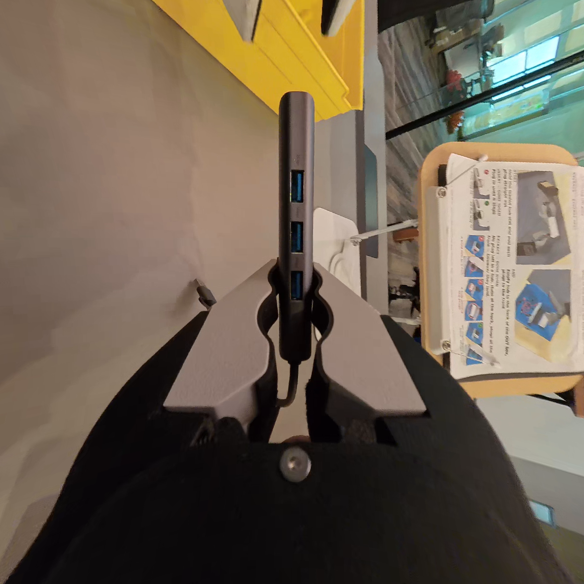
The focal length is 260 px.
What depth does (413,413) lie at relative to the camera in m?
0.063

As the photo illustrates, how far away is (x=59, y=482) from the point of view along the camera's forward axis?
0.173m

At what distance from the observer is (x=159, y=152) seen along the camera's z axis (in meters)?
0.227

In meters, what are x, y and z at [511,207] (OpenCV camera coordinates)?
(0.292, -0.113, 0.336)

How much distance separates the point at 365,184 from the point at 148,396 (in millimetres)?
616

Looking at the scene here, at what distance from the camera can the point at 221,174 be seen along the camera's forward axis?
0.277 meters

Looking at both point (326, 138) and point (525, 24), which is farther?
point (525, 24)

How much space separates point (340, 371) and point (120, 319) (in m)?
0.195

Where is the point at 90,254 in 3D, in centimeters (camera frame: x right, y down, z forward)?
(-14.6, -2.8, 18.8)

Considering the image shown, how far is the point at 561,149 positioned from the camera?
0.351m

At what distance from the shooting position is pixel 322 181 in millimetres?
435

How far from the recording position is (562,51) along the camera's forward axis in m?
4.101

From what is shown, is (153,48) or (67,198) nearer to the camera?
(67,198)

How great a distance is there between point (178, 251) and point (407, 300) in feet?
11.006

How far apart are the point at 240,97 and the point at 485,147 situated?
1.067 ft

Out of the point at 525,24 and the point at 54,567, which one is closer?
the point at 54,567

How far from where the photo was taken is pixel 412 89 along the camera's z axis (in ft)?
11.674
